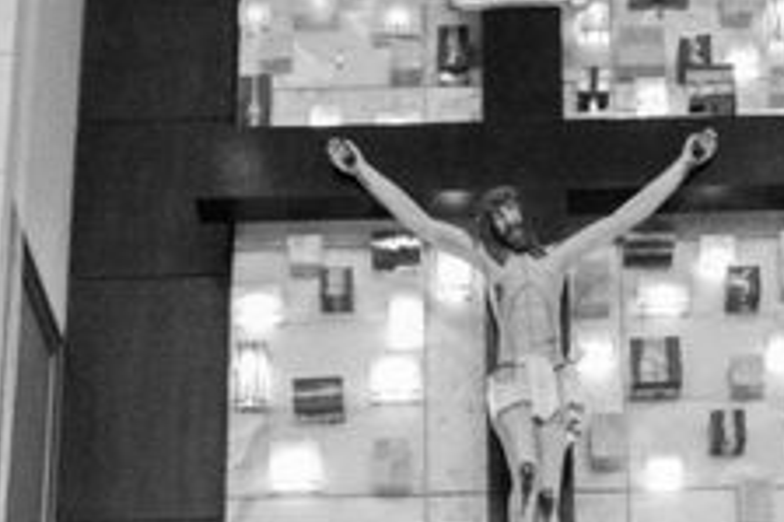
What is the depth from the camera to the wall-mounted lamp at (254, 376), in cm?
889.8
